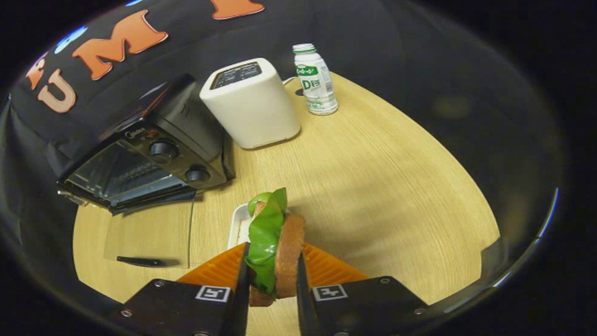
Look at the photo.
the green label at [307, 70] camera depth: 309 mm
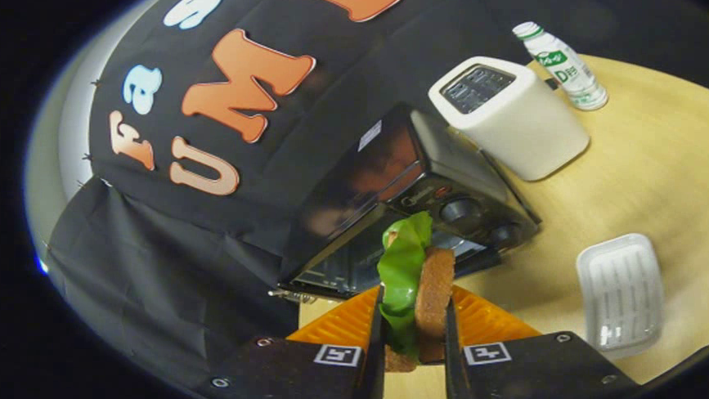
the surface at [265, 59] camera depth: 534 mm
